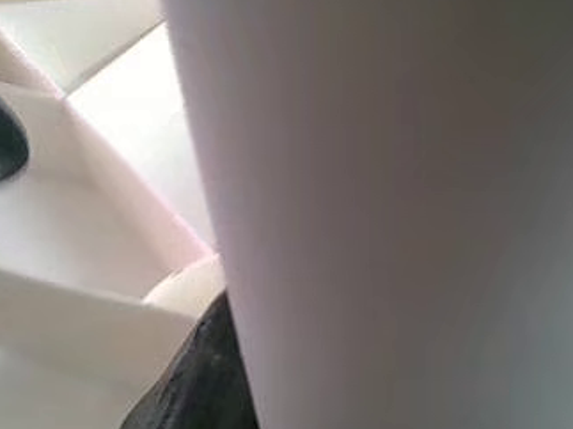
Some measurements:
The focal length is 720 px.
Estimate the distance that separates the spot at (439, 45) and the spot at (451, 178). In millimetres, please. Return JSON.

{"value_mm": 9}

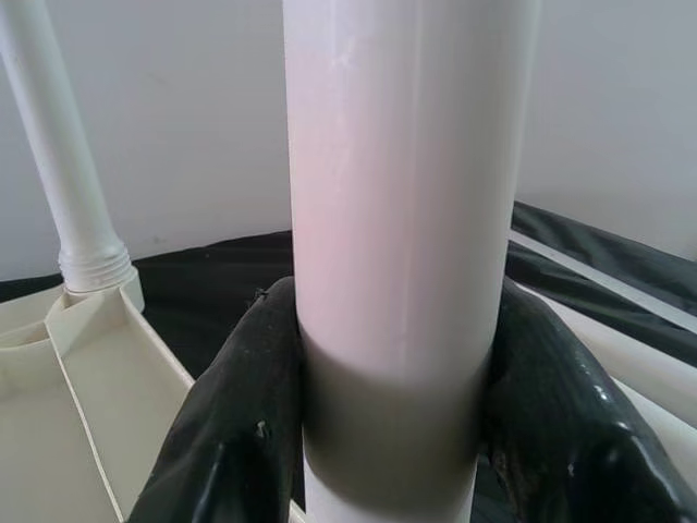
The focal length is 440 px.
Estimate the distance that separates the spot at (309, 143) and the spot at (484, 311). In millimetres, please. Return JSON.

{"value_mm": 35}

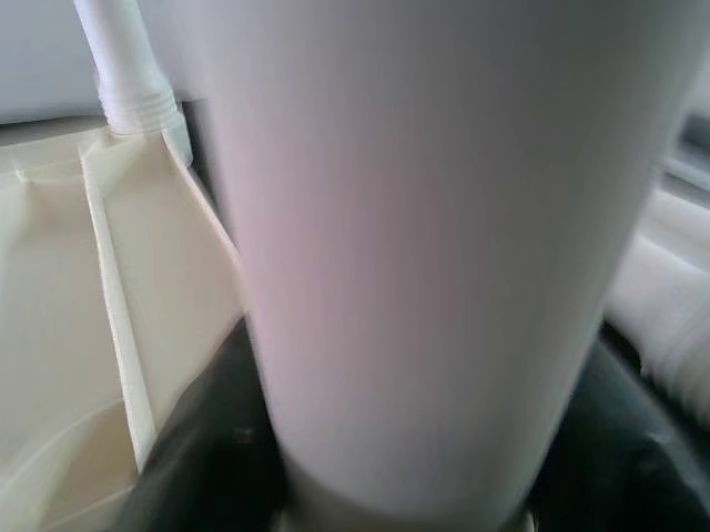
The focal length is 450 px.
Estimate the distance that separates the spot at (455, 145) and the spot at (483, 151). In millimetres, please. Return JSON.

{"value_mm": 3}

